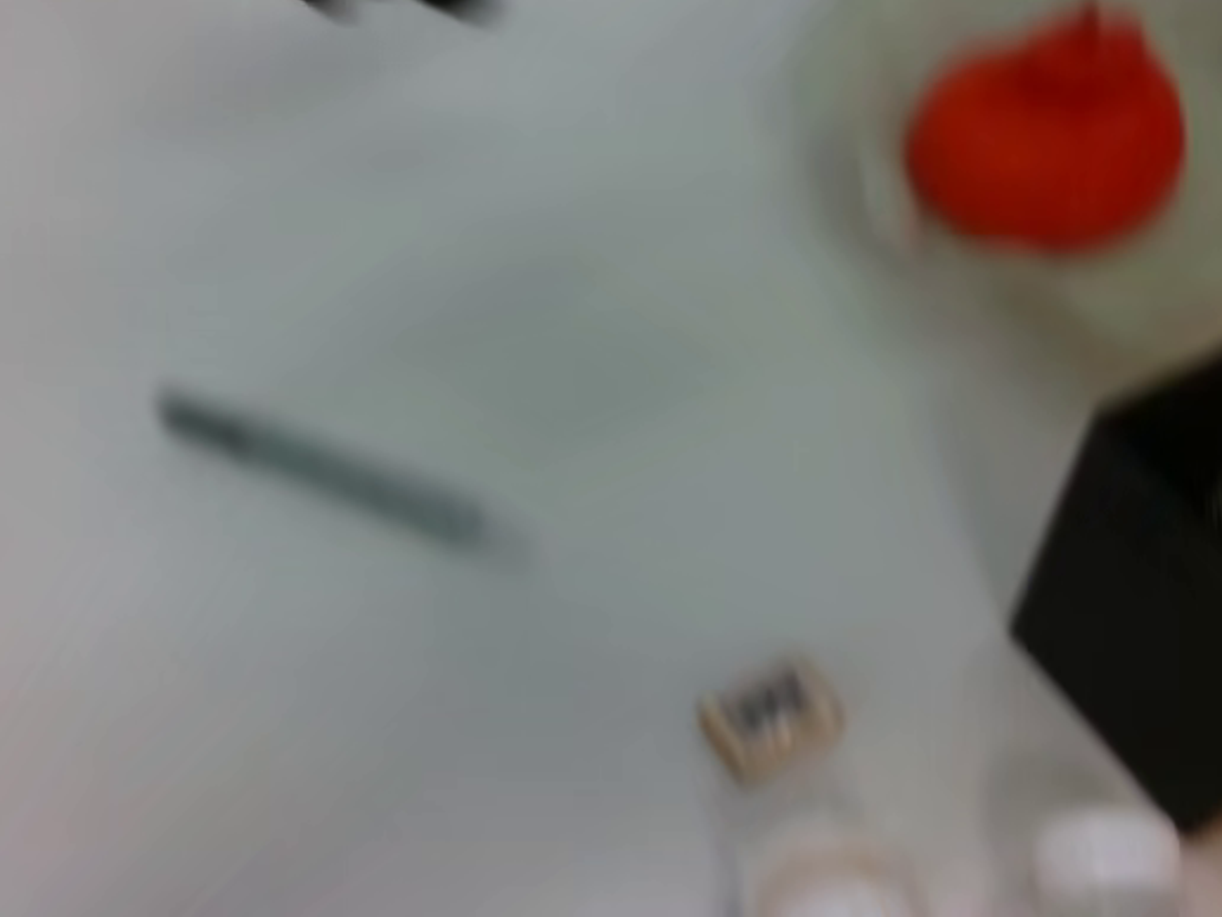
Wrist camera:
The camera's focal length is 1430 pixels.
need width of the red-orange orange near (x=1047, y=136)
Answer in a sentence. My estimate is 3.5 inches.
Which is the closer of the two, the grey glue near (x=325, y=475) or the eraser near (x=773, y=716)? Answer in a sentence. The nearer one is the eraser.
